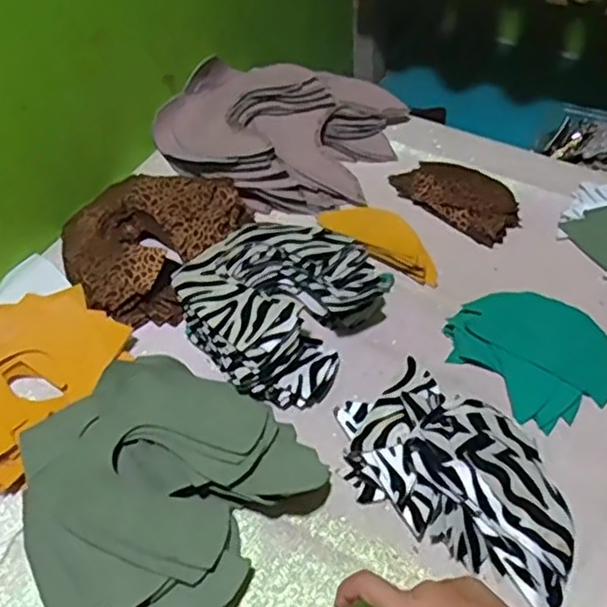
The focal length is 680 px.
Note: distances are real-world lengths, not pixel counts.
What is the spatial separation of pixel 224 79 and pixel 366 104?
0.634 ft

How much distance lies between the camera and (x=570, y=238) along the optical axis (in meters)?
0.69

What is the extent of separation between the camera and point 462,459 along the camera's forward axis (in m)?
0.50

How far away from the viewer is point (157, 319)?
2.184 feet

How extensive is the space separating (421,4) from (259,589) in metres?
1.06

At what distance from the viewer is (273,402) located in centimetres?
59.4

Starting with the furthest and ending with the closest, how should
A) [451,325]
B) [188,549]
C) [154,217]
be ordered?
[154,217]
[451,325]
[188,549]

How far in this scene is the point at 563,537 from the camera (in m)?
0.49

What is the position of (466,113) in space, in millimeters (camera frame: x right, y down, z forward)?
(244, -285, 1020)

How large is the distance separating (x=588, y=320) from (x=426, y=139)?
293 mm

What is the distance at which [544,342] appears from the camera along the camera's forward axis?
60.5cm

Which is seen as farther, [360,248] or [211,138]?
[211,138]

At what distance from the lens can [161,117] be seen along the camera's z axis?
81.8 cm

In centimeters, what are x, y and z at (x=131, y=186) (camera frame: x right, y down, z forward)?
(-18.9, -12.9, 74.3)

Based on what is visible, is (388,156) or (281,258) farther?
(388,156)

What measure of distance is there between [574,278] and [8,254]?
22.39 inches

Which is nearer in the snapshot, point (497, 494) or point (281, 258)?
point (497, 494)

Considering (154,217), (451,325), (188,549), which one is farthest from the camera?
(154,217)

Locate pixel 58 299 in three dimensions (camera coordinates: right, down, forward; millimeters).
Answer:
(-239, -3, 656)

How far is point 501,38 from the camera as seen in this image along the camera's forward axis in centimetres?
117.4

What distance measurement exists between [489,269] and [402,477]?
0.26 meters

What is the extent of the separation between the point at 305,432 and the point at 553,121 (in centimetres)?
61.7

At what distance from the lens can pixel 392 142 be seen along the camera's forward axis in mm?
801
